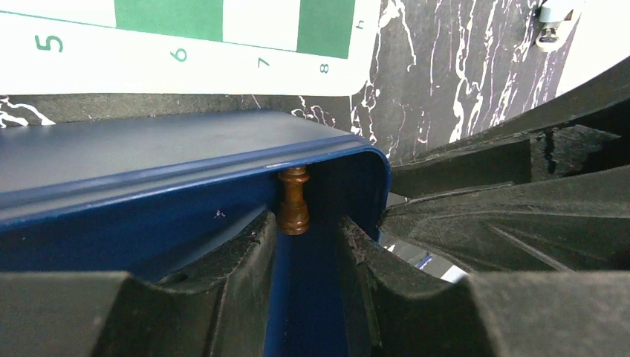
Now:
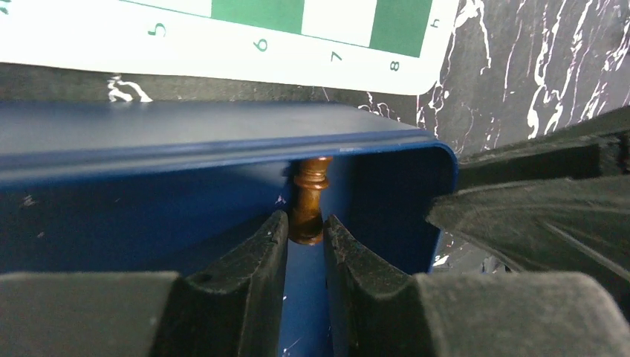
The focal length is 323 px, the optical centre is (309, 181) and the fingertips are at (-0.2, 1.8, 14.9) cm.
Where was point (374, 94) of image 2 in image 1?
[307, 98]
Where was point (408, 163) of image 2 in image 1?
[344, 167]
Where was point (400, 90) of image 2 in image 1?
[332, 92]
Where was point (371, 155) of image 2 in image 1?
[303, 166]
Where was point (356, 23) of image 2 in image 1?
[282, 27]
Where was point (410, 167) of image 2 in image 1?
[347, 171]
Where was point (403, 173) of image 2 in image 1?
[340, 177]
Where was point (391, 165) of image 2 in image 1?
[329, 170]
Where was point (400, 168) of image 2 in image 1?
[337, 172]
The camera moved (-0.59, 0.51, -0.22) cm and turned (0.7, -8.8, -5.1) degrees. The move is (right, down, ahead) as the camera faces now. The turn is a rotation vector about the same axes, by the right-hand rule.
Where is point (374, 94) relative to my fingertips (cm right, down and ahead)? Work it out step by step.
Match in image 1: (307, 98)
Lens distortion: small, but there's too little parallax to triangulate reliably
Estimated depth ≈ 16.5 cm
Right of the camera = (x - centre x) * depth / focal length = (374 - 309) * 16.5 / 323 = 3.3 cm
Down from the camera = (y - centre y) * depth / focal length = (94 - 181) * 16.5 / 323 = -4.4 cm
From the fingertips = (right, down, depth) - fingertips = (3.3, -4.4, 16.5) - (-0.2, 1.8, 14.9) = (3.5, -6.2, 1.6) cm
Between the fingers? no
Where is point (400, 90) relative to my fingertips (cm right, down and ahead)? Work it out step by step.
Match in image 1: (332, 92)
Lens distortion: small
Corrected for the turn = (332, 92) rotated by (-0.7, 8.8, 5.1) degrees = (391, 99)
Shift in x = 391 - 400 = -9 px, too small to triangulate
Estimated depth ≈ 17.2 cm
Right of the camera = (x - centre x) * depth / focal length = (400 - 309) * 17.2 / 323 = 4.8 cm
Down from the camera = (y - centre y) * depth / focal length = (90 - 181) * 17.2 / 323 = -4.8 cm
From the fingertips = (right, down, depth) - fingertips = (4.8, -4.8, 17.2) - (-0.2, 1.8, 14.9) = (5.0, -6.6, 2.3) cm
Between the fingers? no
